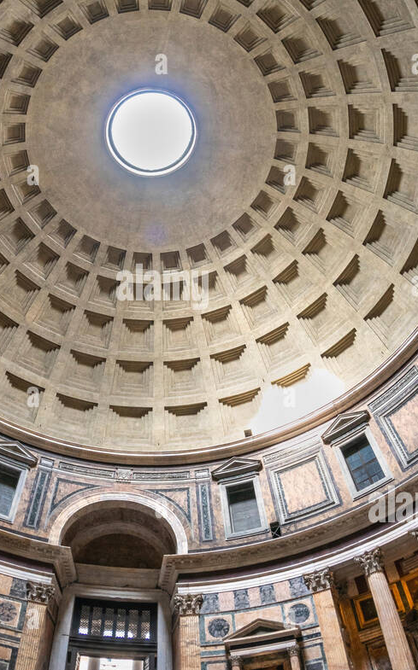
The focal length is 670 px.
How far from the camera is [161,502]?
28.9m

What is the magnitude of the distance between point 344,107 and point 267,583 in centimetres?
2053

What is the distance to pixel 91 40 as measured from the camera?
30.6 metres

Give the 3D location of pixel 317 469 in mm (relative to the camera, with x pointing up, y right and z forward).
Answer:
(-5464, 4384, 27685)

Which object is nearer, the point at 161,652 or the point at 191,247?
the point at 161,652

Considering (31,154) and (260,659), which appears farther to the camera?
(31,154)

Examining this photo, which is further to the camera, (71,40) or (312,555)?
(71,40)

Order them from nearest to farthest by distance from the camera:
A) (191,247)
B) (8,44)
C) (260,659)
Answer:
(260,659)
(8,44)
(191,247)

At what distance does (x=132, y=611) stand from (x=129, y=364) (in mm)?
11821

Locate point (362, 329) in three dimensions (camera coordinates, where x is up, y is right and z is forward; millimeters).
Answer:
(246, 6860, 30546)

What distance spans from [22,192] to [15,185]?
56cm

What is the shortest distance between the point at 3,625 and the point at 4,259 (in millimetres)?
16816

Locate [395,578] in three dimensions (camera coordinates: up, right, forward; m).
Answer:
(-8.38, 6.38, 23.62)

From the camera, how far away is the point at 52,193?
33.0 meters

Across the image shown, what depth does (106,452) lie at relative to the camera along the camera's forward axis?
1193 inches

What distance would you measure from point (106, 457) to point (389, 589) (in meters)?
13.2

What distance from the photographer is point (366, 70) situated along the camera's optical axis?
28.8 metres

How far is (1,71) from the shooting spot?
29371 millimetres

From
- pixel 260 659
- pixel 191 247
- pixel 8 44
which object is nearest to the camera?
pixel 260 659

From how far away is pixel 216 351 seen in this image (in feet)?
111

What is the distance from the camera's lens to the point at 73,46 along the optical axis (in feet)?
99.9

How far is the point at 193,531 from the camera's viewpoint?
27673mm

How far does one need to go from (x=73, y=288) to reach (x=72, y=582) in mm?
14257
